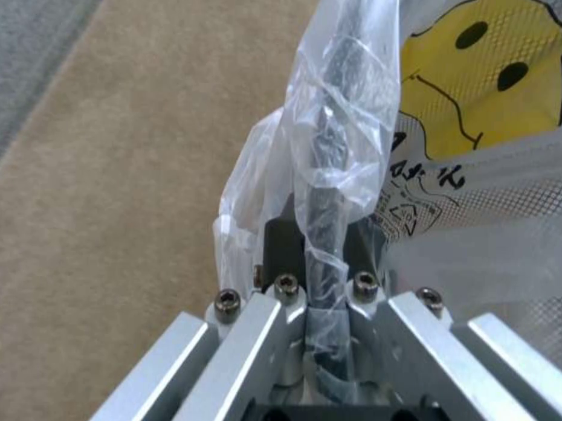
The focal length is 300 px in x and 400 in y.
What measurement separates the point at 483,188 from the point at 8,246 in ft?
1.660

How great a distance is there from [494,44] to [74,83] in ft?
1.805

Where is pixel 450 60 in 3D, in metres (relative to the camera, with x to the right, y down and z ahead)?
(0.103, -0.068, 0.179)

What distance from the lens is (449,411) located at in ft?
0.216

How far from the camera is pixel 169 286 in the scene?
38.7 cm

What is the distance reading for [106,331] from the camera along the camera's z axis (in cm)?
34.9

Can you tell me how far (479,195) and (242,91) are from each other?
1.411 ft

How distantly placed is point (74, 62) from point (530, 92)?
0.593m

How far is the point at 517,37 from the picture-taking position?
15.6 cm

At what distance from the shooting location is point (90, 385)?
0.325 meters

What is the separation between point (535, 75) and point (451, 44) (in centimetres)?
4.3

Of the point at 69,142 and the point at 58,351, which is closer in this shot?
the point at 58,351

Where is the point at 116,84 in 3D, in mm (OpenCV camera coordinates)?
(-273, -158, 487)

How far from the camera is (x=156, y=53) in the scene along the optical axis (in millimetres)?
532

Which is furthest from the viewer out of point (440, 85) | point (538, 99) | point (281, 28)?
point (281, 28)

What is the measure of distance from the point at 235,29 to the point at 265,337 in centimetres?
61.9

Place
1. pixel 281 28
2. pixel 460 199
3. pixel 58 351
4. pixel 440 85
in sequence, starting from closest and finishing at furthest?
pixel 440 85
pixel 460 199
pixel 58 351
pixel 281 28

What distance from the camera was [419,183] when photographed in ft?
0.780

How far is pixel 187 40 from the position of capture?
564 millimetres

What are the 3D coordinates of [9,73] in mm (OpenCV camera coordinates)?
(-420, -159, 450)

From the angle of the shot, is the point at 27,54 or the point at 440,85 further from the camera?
the point at 27,54

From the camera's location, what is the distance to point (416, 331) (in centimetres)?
7.6

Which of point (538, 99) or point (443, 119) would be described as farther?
point (443, 119)
